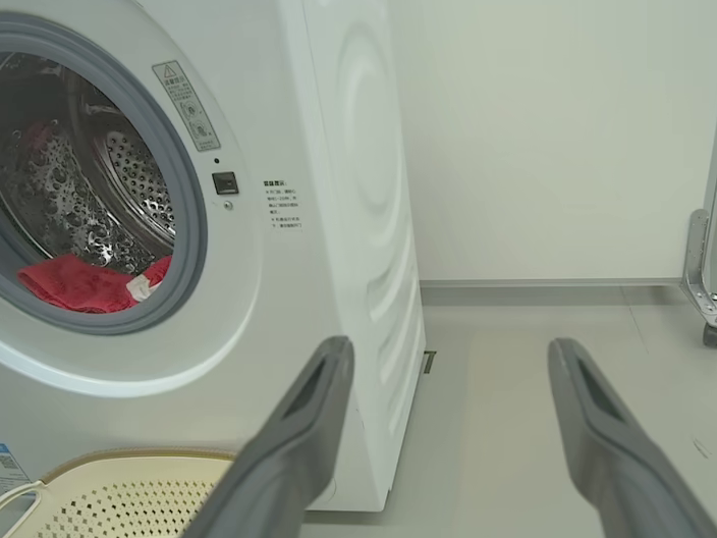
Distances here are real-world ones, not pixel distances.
Q: Compute the norm of the vector from the spot at pixel column 249, row 379 to the spot at pixel column 508, row 219.
A: 69.4 centimeters
Q: Could you figure out which of the spot at pixel column 249, row 379 and the spot at pixel column 432, row 423 is farther away?
A: the spot at pixel column 432, row 423
Q: Find which of the spot at pixel column 508, row 219 and the spot at pixel column 537, row 382 lies farther from the camera.
A: the spot at pixel column 508, row 219
Q: If I'm looking through this camera, how far away is the spot at pixel column 344, row 531?
A: 62.8 centimeters
Q: What's the distance to the spot at pixel column 49, row 391 from the camera position?
A: 63.3 centimeters
